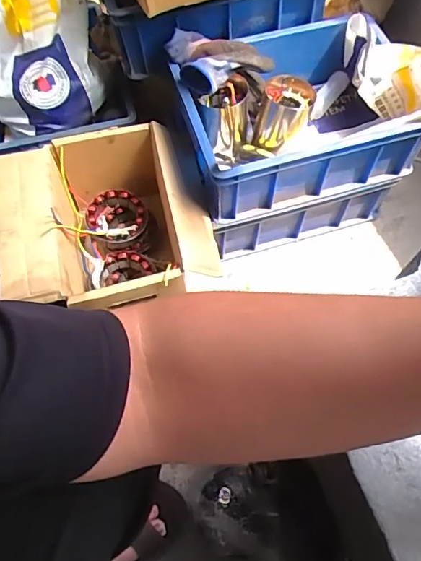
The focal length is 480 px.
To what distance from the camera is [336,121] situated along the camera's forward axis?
910 mm

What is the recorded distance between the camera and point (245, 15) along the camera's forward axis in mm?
810

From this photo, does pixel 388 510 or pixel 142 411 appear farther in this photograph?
pixel 388 510

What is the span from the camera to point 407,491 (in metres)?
0.383

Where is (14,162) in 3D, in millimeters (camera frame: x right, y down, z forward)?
(-334, -203, 813)

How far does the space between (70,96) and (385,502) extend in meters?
0.814

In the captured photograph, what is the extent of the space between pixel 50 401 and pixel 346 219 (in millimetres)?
820

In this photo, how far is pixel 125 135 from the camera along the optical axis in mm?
853

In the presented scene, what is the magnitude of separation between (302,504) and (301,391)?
494 millimetres

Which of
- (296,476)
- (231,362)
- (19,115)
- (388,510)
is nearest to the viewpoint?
(231,362)

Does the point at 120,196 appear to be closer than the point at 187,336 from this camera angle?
No

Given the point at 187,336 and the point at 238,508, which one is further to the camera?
the point at 238,508

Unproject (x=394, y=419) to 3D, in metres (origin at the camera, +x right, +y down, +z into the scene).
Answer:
(0.101, 0.075, 0.267)

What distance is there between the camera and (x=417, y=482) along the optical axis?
386 millimetres

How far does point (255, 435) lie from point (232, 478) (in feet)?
1.780

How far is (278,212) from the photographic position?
2.785 feet

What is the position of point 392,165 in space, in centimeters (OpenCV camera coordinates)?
(32.4, -20.5, 83.3)

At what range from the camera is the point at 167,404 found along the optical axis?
281 millimetres

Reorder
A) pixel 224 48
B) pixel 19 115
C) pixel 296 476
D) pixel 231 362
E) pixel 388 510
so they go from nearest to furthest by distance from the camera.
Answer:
1. pixel 231 362
2. pixel 388 510
3. pixel 296 476
4. pixel 224 48
5. pixel 19 115

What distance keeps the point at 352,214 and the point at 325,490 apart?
52.6 cm

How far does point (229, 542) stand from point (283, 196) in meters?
0.543

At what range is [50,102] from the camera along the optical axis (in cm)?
86.6

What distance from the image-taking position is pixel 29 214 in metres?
0.758
